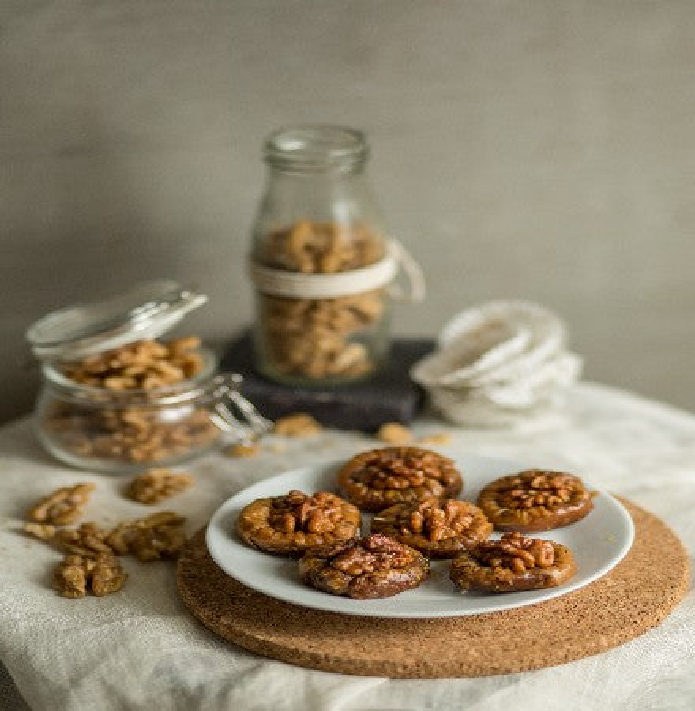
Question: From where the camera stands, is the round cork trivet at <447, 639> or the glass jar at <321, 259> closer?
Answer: The round cork trivet sits closer.

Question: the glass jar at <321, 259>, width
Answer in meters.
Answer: Approximately 0.070 meters.

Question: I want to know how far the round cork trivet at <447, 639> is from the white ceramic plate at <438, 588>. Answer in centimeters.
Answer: Roughly 2.6 centimeters in a straight line.

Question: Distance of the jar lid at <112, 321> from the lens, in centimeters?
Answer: The depth is 92.3 centimeters.

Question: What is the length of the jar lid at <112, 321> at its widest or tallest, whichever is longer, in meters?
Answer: I'd say 0.085 meters.

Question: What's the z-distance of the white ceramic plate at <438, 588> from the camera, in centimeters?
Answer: I'd estimate 78.8 centimeters.

